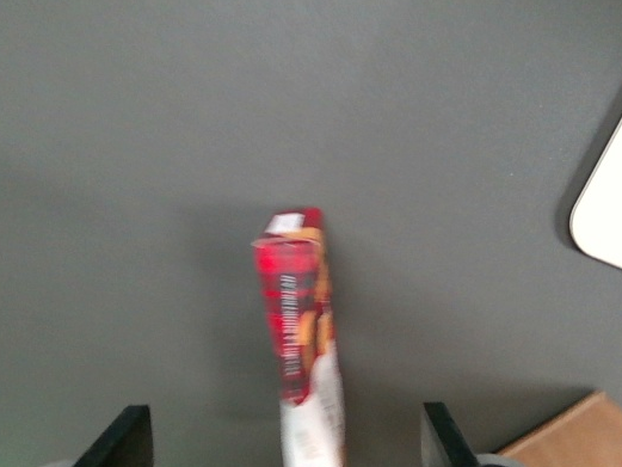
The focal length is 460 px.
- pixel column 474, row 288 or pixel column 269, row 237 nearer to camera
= pixel column 269, row 237
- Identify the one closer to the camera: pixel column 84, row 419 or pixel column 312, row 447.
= pixel column 312, row 447
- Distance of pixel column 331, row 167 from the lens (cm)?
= 39.6
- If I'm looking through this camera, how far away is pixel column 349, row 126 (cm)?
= 38.8
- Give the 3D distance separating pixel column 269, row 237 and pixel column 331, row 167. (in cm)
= 10.0
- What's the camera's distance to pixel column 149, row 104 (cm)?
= 38.5
